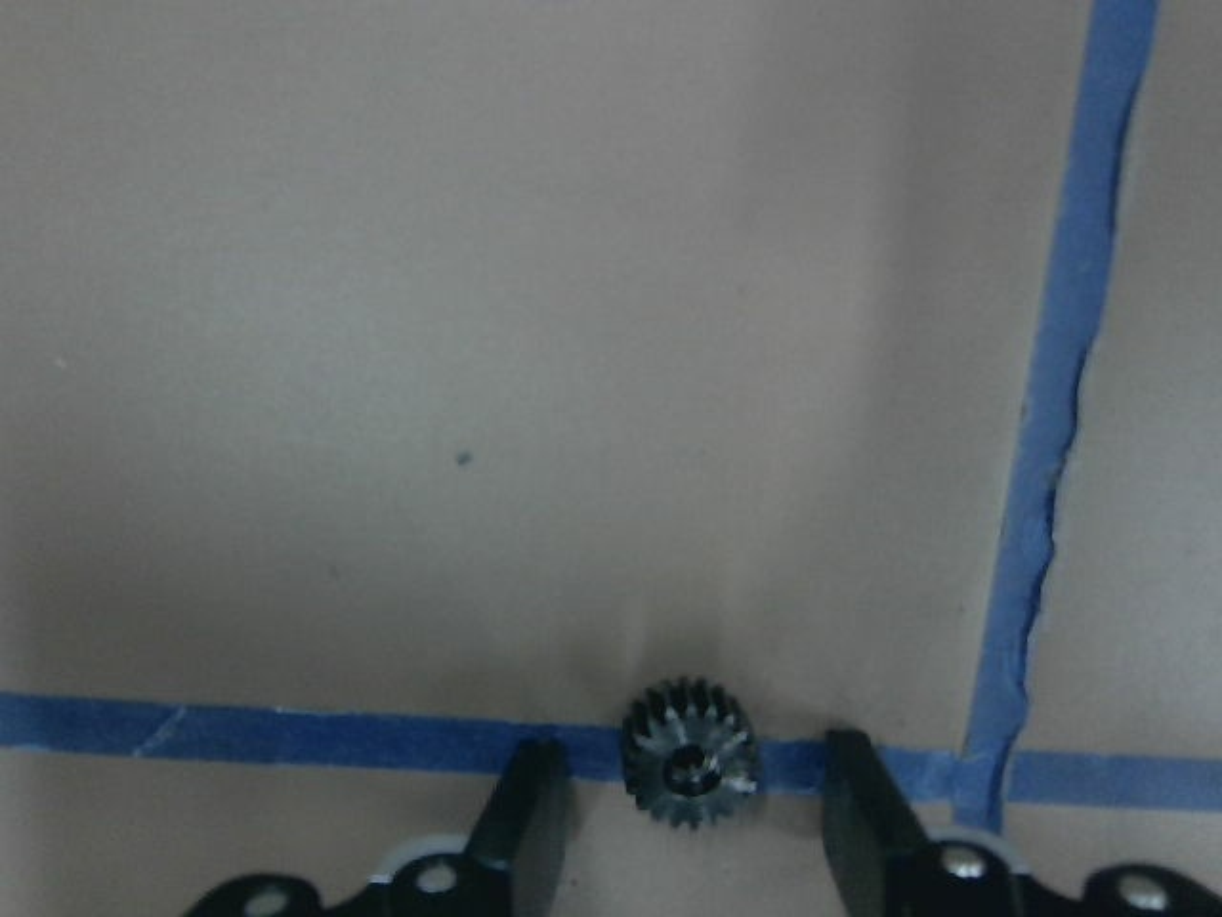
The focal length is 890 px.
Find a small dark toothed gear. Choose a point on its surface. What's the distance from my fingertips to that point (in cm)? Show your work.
Where the fingertips would meet: pixel (684, 779), depth ~ 16.0 cm
Small dark toothed gear: pixel (690, 749), depth ~ 14.5 cm
Forward = object depth - fingertip depth = 14.5 - 16.0 = -1.5 cm
Right of the fingertips ~ 0.0 cm
Down from the fingertips ~ -1.0 cm
Total distance = sqrt(forward**2 + right**2 + down**2) = sqrt((-1.5)**2 + 0.0**2 + (-1.0)**2) = 1.8 cm
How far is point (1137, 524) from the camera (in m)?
0.15
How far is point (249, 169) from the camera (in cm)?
13.2
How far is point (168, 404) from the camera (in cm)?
13.9
